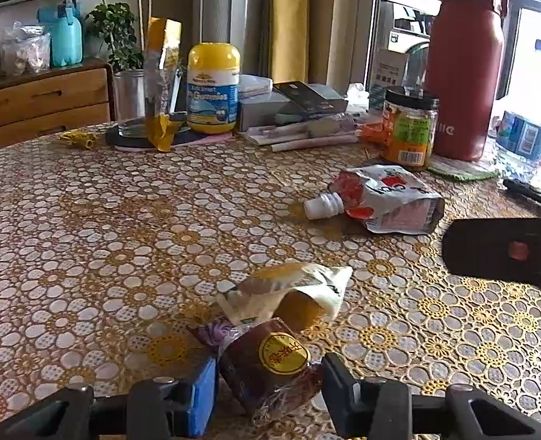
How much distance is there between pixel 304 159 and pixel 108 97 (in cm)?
124.5

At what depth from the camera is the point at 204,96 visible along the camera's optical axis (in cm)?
43.4

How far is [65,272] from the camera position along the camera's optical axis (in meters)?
0.225

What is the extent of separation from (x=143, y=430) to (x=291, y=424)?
9.2 centimetres

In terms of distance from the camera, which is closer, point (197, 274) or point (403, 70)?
point (197, 274)

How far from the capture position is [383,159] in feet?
1.435

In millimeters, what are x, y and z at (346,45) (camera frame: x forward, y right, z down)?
(1437, 297, -699)

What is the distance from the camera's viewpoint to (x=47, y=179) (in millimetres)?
352

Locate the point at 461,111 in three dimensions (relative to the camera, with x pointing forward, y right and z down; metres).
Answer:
(0.437, 0.234, -0.141)

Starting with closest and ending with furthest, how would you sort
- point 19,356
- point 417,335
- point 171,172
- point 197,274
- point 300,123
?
point 19,356 → point 417,335 → point 197,274 → point 171,172 → point 300,123

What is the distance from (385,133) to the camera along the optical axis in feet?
1.359

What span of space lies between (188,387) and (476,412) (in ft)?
0.252

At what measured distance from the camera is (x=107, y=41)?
4.653 ft

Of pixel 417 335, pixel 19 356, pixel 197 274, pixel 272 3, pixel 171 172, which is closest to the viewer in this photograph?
pixel 19 356

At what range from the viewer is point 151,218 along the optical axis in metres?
0.289

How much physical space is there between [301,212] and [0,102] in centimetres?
138.7

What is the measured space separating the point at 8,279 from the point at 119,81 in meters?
0.291

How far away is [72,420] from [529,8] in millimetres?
2879

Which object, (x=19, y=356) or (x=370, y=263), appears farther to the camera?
(x=370, y=263)

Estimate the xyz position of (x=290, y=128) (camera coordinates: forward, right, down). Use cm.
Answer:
(46.4, 2.3, -11.0)

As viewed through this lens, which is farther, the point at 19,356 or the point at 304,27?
the point at 304,27

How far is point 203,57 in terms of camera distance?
16.55 inches

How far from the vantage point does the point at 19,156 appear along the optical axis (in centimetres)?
41.6
